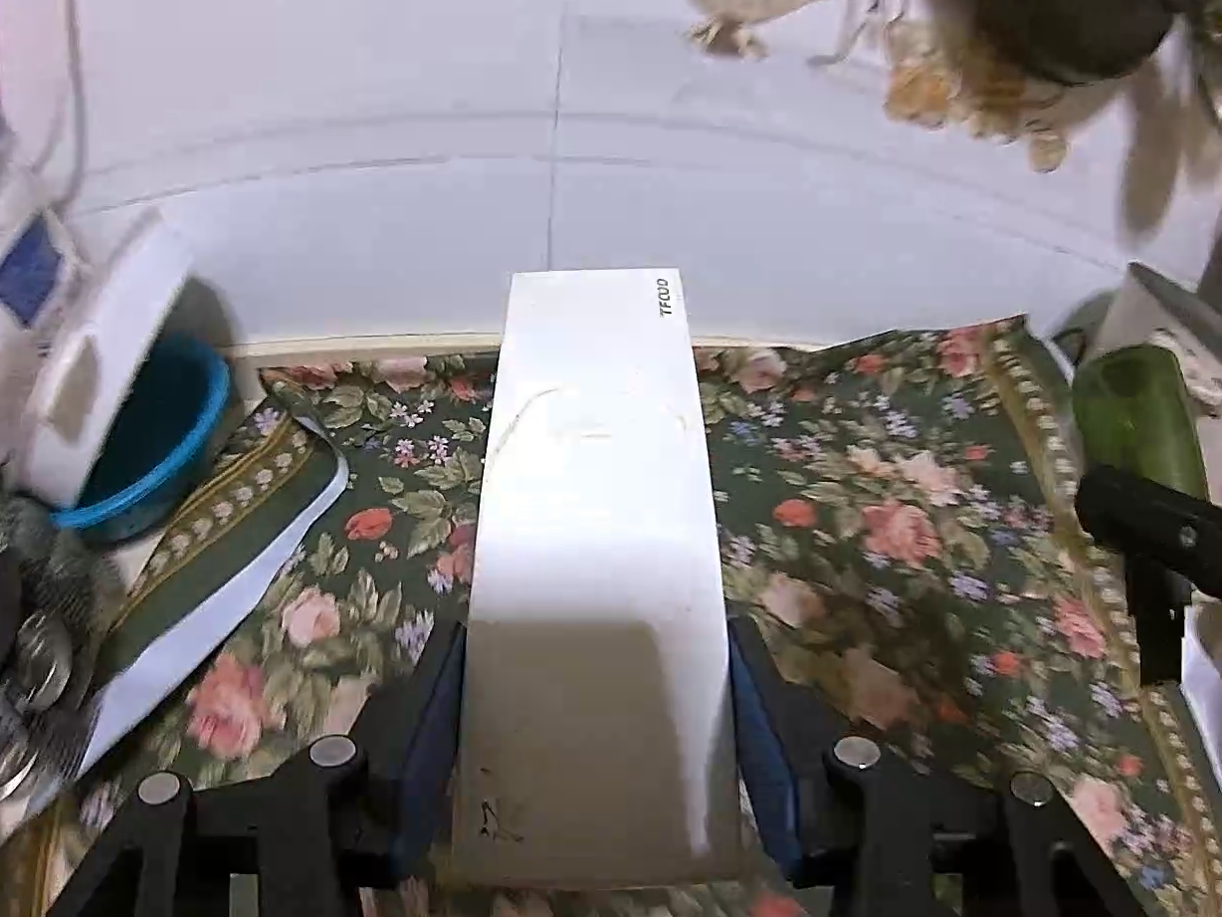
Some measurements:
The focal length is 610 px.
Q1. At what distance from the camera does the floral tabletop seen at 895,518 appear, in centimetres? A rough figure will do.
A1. 37 centimetres

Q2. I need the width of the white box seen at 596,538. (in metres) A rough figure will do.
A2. 0.05 metres

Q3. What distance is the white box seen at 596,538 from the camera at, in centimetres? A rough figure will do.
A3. 11 centimetres

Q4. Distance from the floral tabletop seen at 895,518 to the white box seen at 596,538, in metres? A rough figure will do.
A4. 0.33 metres

